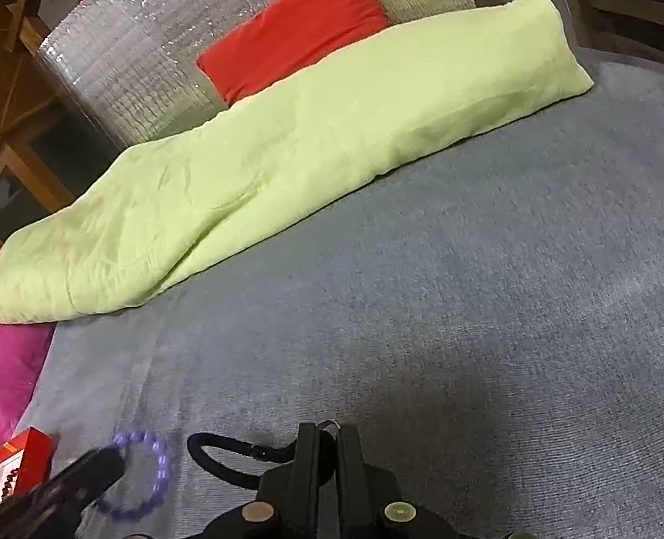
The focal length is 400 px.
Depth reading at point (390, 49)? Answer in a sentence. It's 34.5 cm away.
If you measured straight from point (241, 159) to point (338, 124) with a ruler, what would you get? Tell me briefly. Somewhere around 11.4 cm.
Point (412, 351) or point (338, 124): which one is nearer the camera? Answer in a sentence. I'd say point (412, 351).
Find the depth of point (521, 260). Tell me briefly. 20.7 cm.
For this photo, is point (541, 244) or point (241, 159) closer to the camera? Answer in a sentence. Point (541, 244) is nearer.
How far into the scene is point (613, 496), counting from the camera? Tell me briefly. Close to 10.0 cm.
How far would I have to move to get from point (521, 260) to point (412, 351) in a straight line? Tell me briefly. ~8.3 cm
